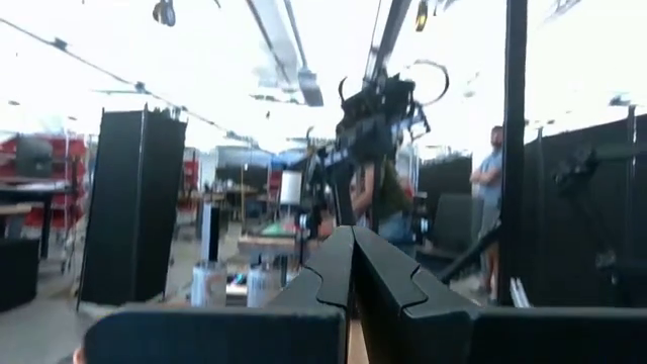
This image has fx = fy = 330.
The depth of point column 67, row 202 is 4.08 meters.
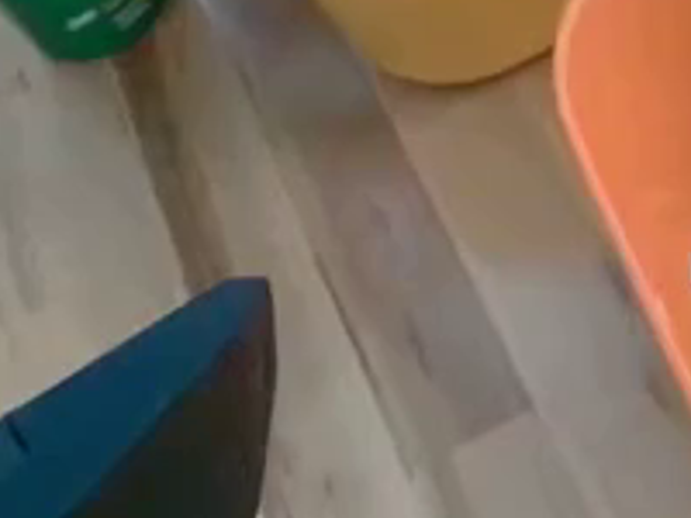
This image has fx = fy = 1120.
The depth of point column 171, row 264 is 0.40 meters.
